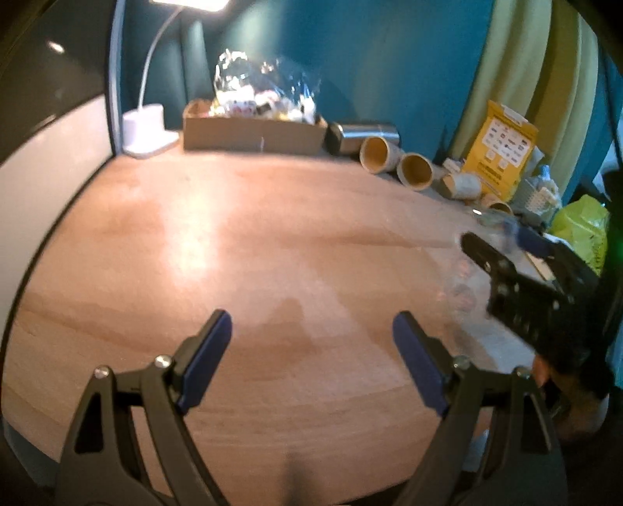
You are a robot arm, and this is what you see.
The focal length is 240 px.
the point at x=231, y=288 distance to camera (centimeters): 19.3
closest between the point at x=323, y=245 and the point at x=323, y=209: point at x=323, y=245
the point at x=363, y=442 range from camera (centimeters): 12.4
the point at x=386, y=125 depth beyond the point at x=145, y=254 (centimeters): 25.9
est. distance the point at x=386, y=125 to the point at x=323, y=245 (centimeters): 36.6
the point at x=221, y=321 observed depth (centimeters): 10.2
